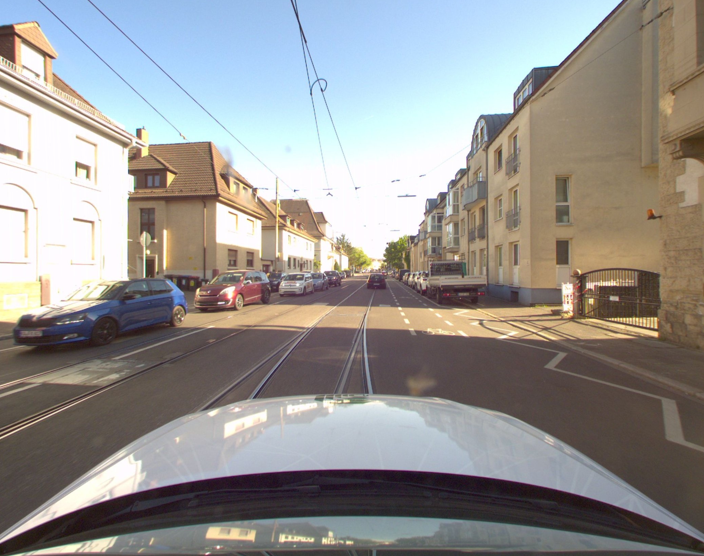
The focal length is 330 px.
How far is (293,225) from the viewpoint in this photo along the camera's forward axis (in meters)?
48.2

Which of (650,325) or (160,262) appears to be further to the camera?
(160,262)

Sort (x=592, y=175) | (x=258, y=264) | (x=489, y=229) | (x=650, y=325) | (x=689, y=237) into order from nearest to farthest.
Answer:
(x=689, y=237), (x=650, y=325), (x=592, y=175), (x=489, y=229), (x=258, y=264)

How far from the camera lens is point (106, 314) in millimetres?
6849

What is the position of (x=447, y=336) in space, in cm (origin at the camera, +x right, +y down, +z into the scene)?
(227, 138, 809)

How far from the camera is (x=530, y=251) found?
14.9 metres

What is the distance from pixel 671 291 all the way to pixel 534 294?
7.26 meters

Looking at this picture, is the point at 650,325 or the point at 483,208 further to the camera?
the point at 483,208

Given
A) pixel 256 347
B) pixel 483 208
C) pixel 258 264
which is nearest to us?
pixel 256 347

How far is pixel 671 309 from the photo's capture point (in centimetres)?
762

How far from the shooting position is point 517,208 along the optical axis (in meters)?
16.0

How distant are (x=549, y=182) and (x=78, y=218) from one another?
64.4 feet

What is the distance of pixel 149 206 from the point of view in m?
23.5

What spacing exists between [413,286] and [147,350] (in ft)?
85.1

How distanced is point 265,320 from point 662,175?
10.6 m

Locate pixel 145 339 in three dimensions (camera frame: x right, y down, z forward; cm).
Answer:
(-467, 138, 727)

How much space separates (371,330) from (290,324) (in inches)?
96.2

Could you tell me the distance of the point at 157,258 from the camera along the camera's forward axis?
2347cm

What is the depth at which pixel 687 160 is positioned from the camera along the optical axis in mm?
7136

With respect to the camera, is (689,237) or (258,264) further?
(258,264)

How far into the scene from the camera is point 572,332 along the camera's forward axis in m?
9.10

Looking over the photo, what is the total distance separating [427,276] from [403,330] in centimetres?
1398

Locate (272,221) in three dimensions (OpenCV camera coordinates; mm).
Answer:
(-10029, -6952, 40379)
